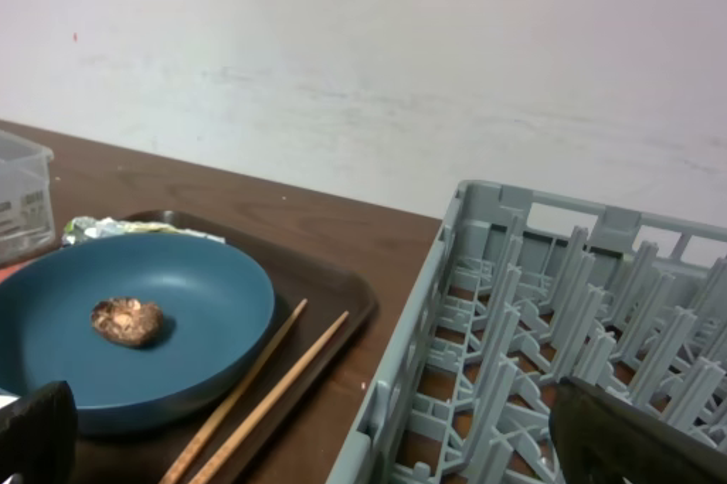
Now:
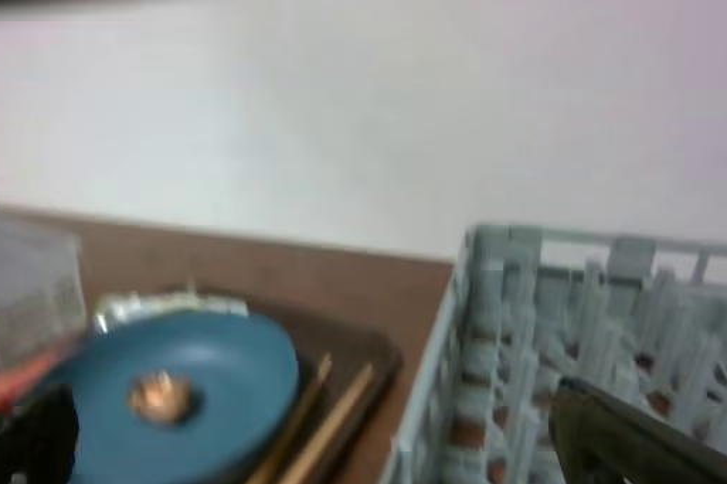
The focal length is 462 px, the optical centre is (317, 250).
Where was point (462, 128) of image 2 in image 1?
[467, 79]
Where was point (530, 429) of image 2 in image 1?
[504, 380]
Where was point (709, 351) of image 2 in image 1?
[680, 327]
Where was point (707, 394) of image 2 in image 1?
[671, 368]
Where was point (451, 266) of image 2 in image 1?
[439, 221]
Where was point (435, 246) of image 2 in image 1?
[422, 201]
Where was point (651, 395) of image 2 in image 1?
[617, 364]
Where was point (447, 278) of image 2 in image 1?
[430, 233]
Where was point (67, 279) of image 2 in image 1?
[36, 193]
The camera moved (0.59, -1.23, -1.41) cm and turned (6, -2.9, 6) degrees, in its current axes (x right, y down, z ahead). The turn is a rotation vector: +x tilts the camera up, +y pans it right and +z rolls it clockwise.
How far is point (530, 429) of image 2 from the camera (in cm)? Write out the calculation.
Match in image 1: (504, 380)
Lens distortion: small
With the camera's turn undone = (504, 380) rotated by (-6, 2.9, -6) degrees = (555, 415)
Disparity in x = 555 - 530 = 25 px
Pixels from centre = 555 - 317 = 238 px
Depth = (focal length × move right - pixels from centre × move ahead) / disparity = (462 × 0.59 - 238 × (-1.41)) / 25 = (272.58 - (-335.58)) / 25 = 608.16 / 25 = 24.3 cm
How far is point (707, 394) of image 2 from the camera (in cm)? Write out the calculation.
Match in image 1: (671, 368)
Lens distortion: small
With the camera's turn undone = (671, 368) rotated by (-6, 2.9, -6) degrees = (735, 385)
Disparity in x = 735 - 707 = 28 px
Pixels from centre = 735 - 317 = 418 px
Depth = (focal length × move right - pixels from centre × move ahead) / disparity = (462 × 0.59 - 418 × (-1.41)) / 28 = (272.58 - (-589.38)) / 28 = 861.96 / 28 = 30.8 cm
